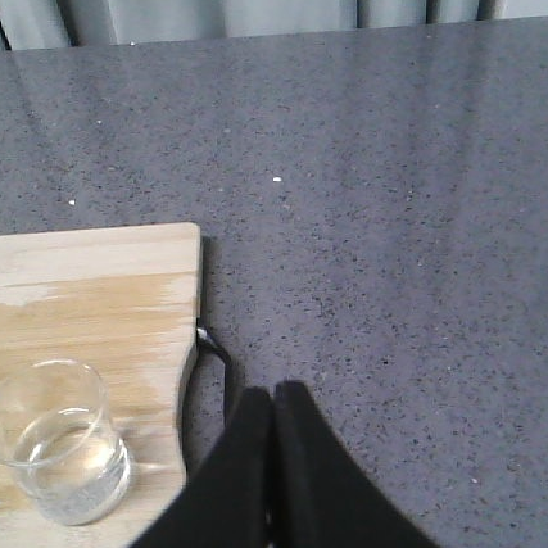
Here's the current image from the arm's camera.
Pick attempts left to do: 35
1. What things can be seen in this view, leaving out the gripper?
A clear glass, a wooden board, a black strap and a dark speckled surface
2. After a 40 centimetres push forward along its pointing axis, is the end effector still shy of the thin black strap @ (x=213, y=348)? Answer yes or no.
No.
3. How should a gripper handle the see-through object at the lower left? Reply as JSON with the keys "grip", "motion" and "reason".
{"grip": "gentle, around the sides", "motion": "slow and upright", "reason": "it looks fragile and may hold liquid"}
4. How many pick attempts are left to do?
35 pick attempts
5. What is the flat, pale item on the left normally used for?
Cutting or serving food
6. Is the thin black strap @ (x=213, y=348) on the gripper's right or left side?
Left.
